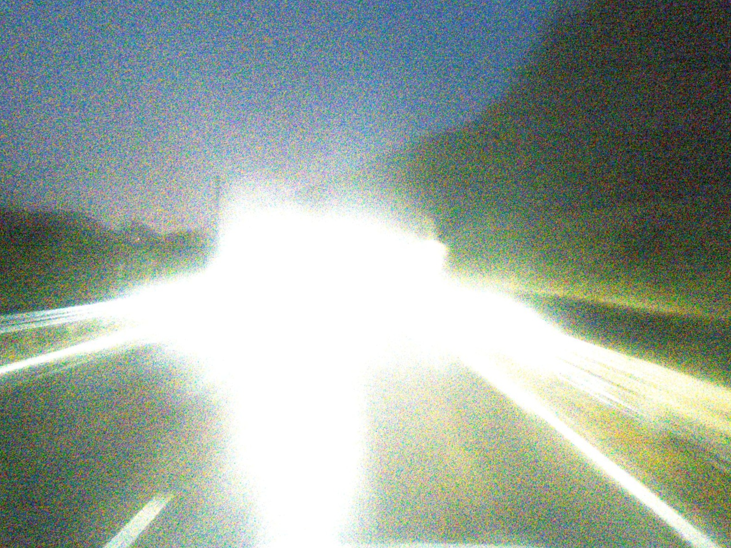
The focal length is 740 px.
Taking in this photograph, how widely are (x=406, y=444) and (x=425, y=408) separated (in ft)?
4.77

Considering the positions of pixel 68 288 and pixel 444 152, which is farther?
pixel 444 152

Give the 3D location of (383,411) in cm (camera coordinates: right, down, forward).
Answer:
(21, 146, 832)

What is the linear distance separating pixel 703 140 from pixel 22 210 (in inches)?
1201

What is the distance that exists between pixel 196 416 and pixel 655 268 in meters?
11.9

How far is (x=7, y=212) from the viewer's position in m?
15.5

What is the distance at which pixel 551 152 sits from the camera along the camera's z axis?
5333 cm

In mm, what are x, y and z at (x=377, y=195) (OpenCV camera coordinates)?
(641, -4004, 39786)

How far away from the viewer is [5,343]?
14103 millimetres

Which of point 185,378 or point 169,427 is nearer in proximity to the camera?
point 169,427

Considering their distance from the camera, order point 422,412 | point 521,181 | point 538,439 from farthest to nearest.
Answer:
point 521,181 → point 422,412 → point 538,439

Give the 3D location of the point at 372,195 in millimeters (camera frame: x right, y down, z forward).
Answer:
(383, -4003, 39768)

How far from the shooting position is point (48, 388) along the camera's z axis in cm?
1012

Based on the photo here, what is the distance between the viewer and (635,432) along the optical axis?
6.83m

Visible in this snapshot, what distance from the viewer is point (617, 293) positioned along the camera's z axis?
16.5m

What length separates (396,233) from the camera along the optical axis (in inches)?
1570

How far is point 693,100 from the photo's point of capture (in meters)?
34.3

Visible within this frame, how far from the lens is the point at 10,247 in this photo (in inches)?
581

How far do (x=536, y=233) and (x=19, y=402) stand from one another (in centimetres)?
3238

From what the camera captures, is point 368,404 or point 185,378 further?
point 185,378

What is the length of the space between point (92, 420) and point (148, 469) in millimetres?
2302

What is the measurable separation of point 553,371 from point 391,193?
2982cm

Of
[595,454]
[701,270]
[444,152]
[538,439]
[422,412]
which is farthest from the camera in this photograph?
[444,152]
